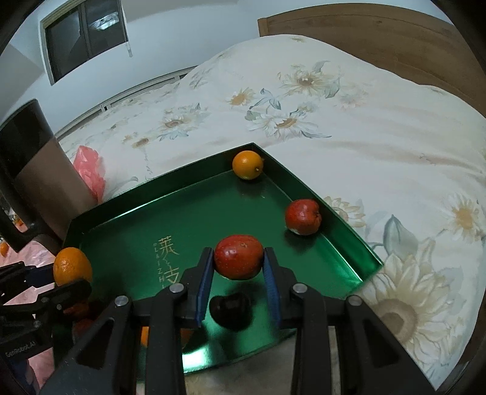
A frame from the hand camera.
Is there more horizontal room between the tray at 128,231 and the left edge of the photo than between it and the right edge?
No.
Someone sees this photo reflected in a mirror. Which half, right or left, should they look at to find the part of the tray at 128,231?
Right.
